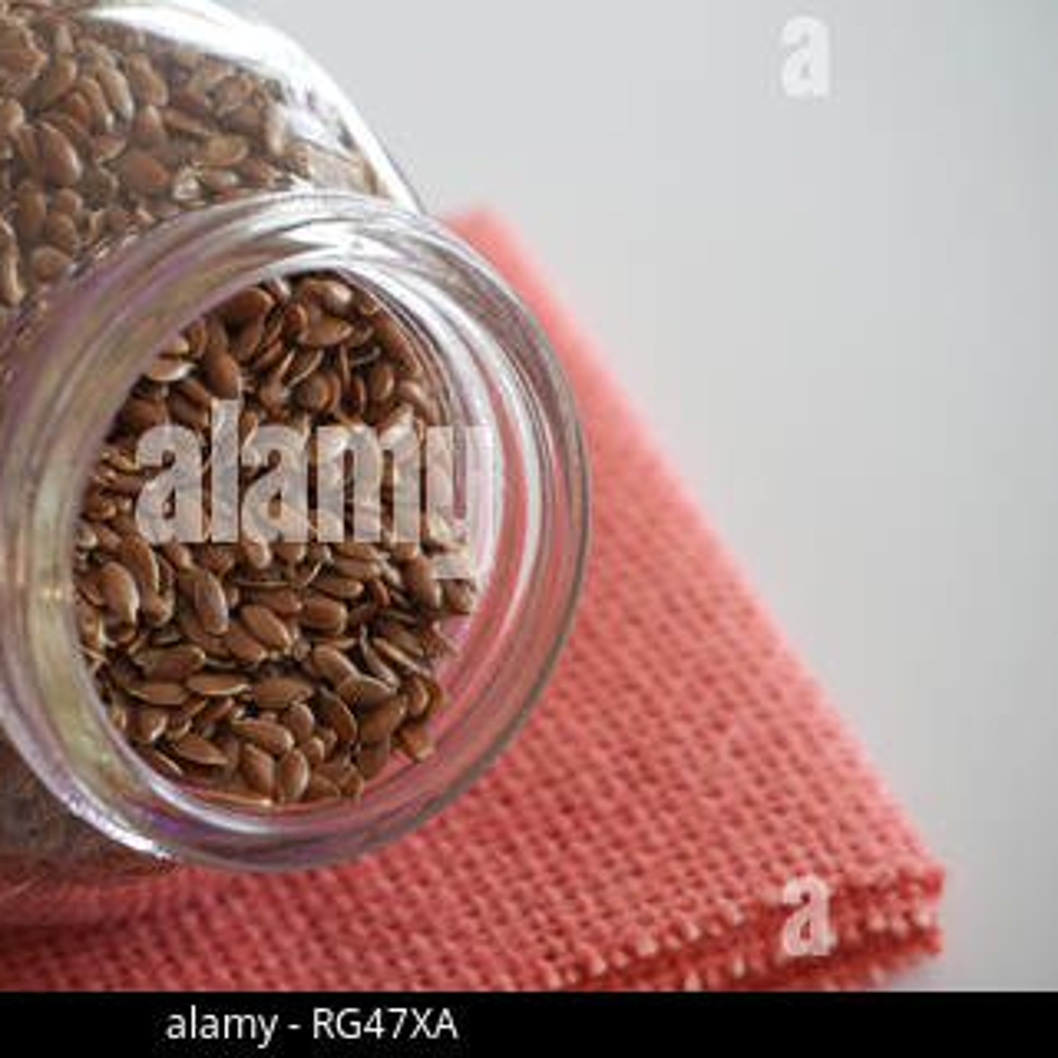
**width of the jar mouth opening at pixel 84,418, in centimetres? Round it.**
5

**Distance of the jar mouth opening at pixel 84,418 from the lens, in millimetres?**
184

